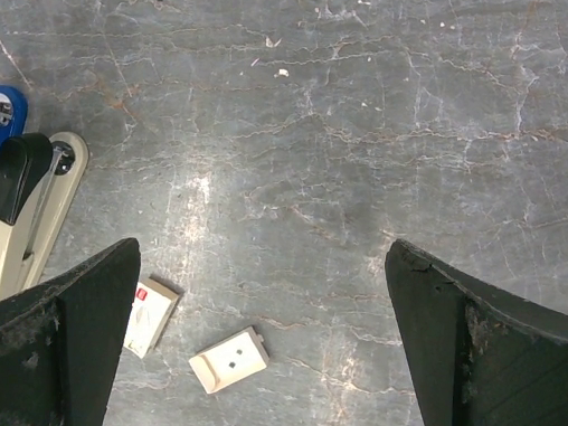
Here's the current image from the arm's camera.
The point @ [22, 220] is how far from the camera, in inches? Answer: ~12.4 inches
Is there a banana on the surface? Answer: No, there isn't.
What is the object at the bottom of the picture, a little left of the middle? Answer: It is a small cream-coloured, box-like piece with dark dots on it.
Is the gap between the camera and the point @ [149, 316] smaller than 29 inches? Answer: yep
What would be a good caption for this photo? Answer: Gripper above small items on grey marble
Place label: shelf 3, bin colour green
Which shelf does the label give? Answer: Shelf 3
